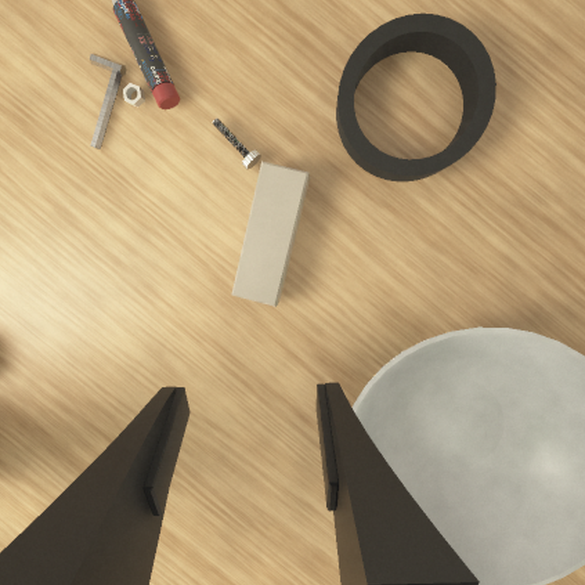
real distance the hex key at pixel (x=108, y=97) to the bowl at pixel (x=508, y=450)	15.4 in
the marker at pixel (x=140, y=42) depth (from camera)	9.3 in
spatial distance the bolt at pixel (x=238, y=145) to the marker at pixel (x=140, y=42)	3.7 in
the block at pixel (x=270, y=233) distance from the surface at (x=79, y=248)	6.3 in
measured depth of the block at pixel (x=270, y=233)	9.5 in
